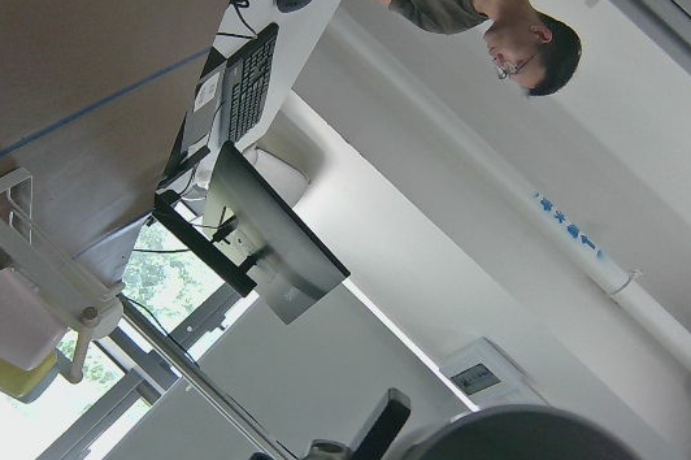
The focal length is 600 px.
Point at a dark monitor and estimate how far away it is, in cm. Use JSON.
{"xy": [261, 234], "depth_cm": 115.3}
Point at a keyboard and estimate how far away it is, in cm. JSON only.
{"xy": [250, 64], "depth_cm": 121.4}
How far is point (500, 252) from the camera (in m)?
2.444
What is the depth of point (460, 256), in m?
2.408
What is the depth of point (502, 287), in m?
2.376
